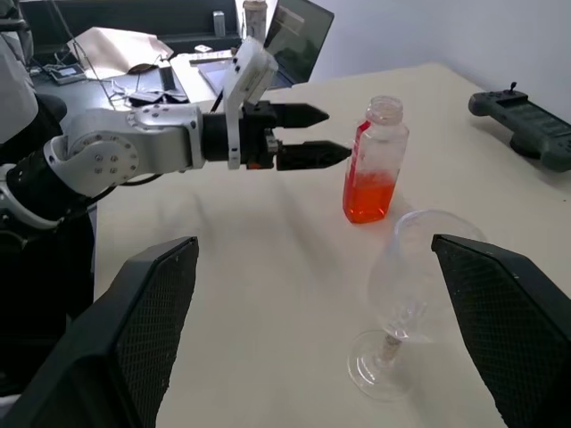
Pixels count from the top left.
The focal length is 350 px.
further back: point x=542, y=138 or point x=503, y=85: point x=503, y=85
point x=503, y=85–point x=316, y=291 distance (mm): 619
3D distance between point x=284, y=327 and point x=551, y=194 (mm): 431
nearer to lens (point x=284, y=327 / point x=551, y=194): point x=284, y=327
distant one of point x=281, y=203, point x=146, y=316: point x=281, y=203
lens-to-point x=316, y=291 distance (mm): 379
Euclidean point x=146, y=316–point x=281, y=203 (mm): 411
